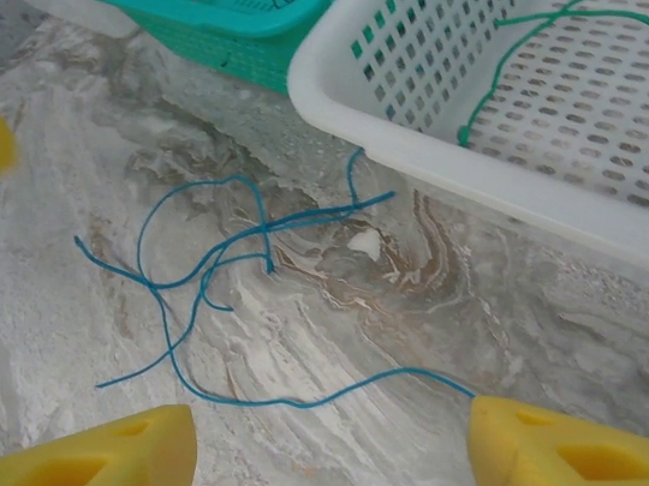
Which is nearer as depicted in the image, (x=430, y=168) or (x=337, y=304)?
(x=430, y=168)

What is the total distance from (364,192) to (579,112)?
0.430 feet

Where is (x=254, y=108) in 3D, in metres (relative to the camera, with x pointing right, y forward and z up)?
(-0.055, 0.365, 0.104)

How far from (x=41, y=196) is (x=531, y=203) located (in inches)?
15.74

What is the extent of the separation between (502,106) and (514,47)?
0.043 metres

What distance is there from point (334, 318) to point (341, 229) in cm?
5.7

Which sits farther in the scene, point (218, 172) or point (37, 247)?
point (37, 247)

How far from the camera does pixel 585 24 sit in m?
0.293

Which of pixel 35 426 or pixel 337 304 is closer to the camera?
pixel 337 304

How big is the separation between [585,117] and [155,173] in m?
0.298

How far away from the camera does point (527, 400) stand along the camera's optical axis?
213mm

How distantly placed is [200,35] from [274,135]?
0.083 m

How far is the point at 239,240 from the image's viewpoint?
12.17 inches

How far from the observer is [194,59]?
0.401 meters

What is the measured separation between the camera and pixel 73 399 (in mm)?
292

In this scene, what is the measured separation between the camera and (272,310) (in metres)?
0.277

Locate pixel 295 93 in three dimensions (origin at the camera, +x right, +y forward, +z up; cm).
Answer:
(-1.3, 20.2, 6.4)

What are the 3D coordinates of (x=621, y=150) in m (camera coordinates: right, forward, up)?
(0.158, 0.247, 0.049)

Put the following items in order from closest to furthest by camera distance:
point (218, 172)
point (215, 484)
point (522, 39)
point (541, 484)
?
point (541, 484)
point (215, 484)
point (522, 39)
point (218, 172)

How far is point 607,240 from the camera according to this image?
0.437 ft

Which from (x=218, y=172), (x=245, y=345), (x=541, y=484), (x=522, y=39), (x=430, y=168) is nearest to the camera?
(x=541, y=484)

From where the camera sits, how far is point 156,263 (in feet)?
1.060

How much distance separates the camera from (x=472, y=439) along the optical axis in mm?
92
